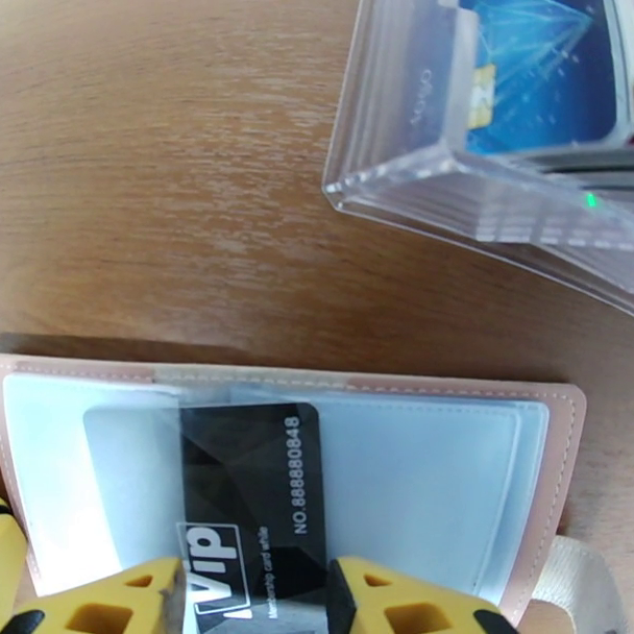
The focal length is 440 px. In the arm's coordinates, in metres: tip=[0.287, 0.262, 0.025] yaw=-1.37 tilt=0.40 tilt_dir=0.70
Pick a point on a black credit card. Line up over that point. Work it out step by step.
Black credit card: pixel (253, 480)
Going straight down, the gripper lands at: (284, 556)
Gap right in the image ~ -0.006 m
Gap up in the image ~ 0.020 m
Image right, in the arm's axes = (cos(yaw), sin(yaw)) = (cos(-1.37), sin(-1.37)) = (0.199, -0.980)
Image up, in the arm's axes = (-sin(yaw), cos(yaw)) = (0.980, 0.199)
Move = gap right * image right + gap up * image up = -0.006 * (0.199, -0.980) + 0.020 * (0.980, 0.199) = (0.018, 0.010) m
Goal = tip + move = (0.287, 0.262) + (0.018, 0.010) = (0.305, 0.272) m
Distance to move = sqrt(0.018**2 + 0.010**2) = 0.021 m
Lined up to begin with (within 0.02 m)? 0.021 >= 0.02, so no
